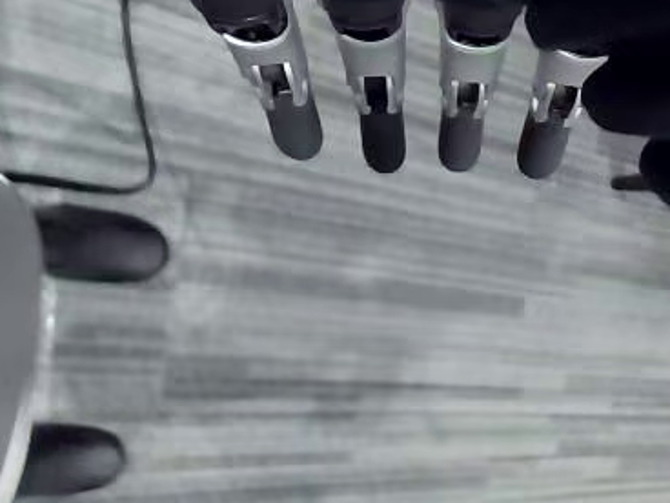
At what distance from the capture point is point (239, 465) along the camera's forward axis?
0.671 m

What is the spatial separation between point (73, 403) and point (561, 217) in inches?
26.08

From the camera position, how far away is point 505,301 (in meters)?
0.767

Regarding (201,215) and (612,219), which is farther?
(612,219)

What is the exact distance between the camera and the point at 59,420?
61.3 centimetres

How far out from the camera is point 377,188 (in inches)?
27.54

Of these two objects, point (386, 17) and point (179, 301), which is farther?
point (179, 301)

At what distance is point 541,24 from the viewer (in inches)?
2.99

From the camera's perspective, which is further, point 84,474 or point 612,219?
point 612,219

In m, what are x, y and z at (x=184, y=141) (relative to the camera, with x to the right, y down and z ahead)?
(-0.156, -0.117, 0.630)

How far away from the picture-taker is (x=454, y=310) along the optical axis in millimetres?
744

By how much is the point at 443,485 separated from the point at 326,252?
378 millimetres

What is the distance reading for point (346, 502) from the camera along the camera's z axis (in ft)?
2.349

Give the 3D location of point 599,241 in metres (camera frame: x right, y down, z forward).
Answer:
(0.414, -0.017, 0.809)

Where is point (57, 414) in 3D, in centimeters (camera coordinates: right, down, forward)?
(-27.9, 16.8, 61.2)

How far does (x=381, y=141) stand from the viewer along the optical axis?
0.167 m

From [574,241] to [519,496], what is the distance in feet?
1.317

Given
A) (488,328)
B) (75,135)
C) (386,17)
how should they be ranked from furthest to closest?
1. (488,328)
2. (75,135)
3. (386,17)

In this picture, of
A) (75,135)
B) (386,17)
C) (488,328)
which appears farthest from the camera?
(488,328)

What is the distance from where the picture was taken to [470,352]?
756 millimetres

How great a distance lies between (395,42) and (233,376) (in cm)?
58.4

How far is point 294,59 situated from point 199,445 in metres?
0.608

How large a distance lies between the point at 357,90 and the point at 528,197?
677 millimetres
